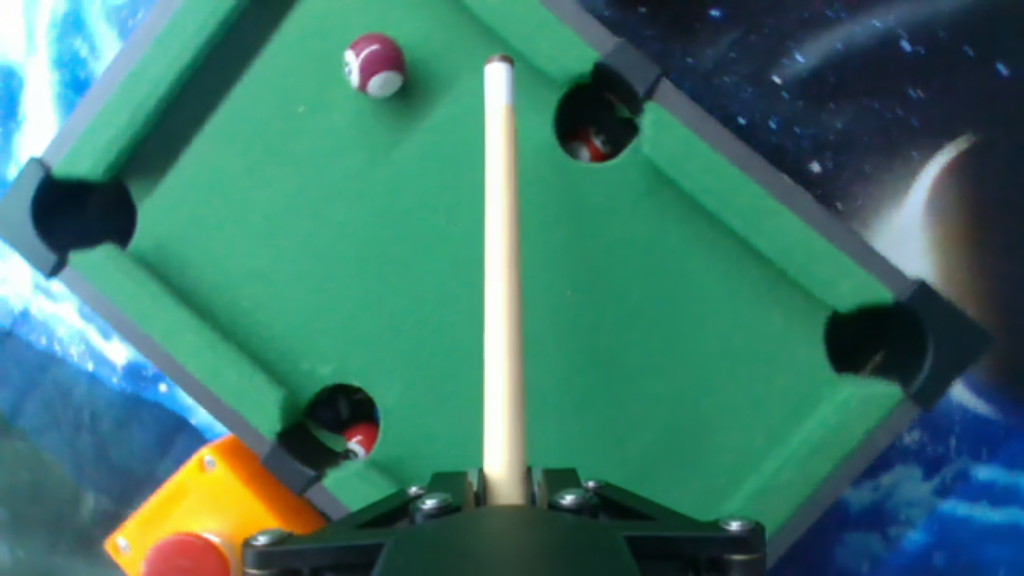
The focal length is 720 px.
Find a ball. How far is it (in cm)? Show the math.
Pixel: (375, 61)
Opposite edges: (374, 32), (374, 96)
Apparent span = 96 - 32 = 64 px
Real span ~ 2.5 cm
Distance from the camera = focal length * real span / apparent span = 720 * 2.5 / 64 = 28.1 cm
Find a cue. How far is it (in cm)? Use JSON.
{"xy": [506, 490], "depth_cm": 16.0}
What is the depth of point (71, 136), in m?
0.310
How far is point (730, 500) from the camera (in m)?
0.302
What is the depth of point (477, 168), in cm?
30.8
